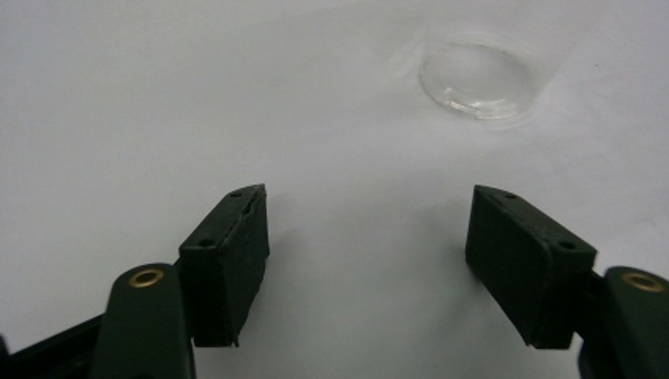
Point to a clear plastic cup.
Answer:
(480, 75)

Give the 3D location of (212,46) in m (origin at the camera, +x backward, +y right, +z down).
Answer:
(-0.166, -0.060, -0.070)

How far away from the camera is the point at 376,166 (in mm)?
128

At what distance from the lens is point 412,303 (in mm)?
102

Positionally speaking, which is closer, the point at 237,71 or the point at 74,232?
the point at 74,232

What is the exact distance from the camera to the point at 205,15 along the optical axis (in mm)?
180

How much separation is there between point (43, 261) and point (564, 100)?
0.668 feet

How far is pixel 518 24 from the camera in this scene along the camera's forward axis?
0.17 metres

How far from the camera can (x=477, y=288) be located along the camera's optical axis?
104mm

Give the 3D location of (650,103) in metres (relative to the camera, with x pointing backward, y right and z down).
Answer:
(-0.140, 0.130, -0.036)

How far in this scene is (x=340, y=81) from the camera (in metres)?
0.15

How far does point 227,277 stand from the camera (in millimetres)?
67

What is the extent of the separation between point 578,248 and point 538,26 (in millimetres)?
150

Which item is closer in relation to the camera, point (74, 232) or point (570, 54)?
point (74, 232)

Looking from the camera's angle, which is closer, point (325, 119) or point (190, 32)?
point (325, 119)

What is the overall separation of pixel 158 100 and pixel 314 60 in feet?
0.23

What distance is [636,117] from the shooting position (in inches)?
5.37
